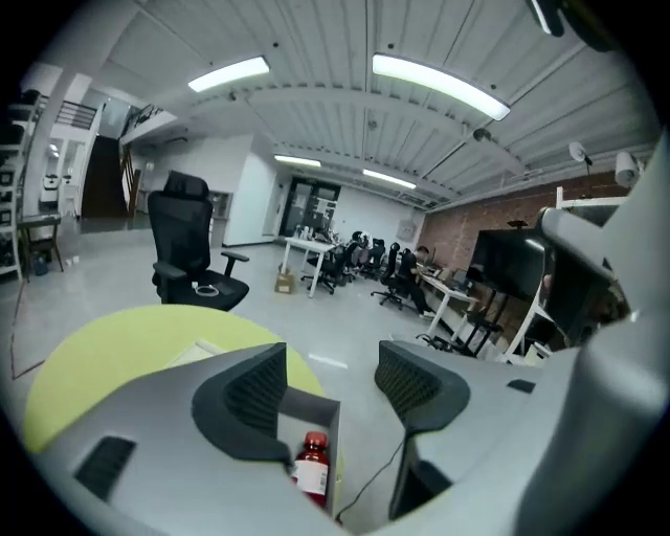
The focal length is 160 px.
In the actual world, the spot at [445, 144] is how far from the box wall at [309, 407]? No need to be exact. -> ~3.1 m
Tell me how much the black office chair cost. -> Can't tell its price from the photo.
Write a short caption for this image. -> Robot gripper over a boxed bottle
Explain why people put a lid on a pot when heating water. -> A lid traps heat and steam, so the water boils faster and uses less energy.
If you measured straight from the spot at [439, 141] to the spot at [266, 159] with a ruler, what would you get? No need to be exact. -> ~3.7 m
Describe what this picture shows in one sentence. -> A robot gripper with dark ridged fingers is above a red-capped bottle in a box, beside a round yellow-green surface in a large office with desks, chairs and a brick wall.
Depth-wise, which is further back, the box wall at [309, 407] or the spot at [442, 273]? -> the spot at [442, 273]
